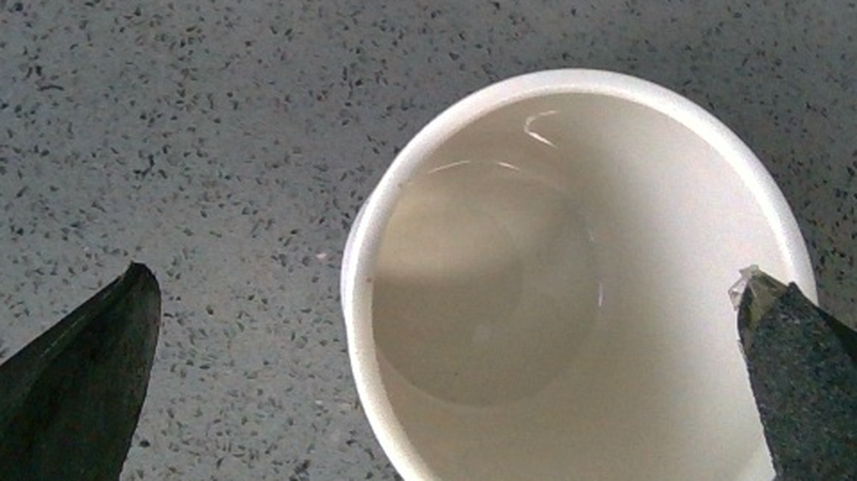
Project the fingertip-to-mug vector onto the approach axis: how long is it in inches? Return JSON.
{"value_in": 3.7}
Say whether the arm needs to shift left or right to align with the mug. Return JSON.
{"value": "right"}
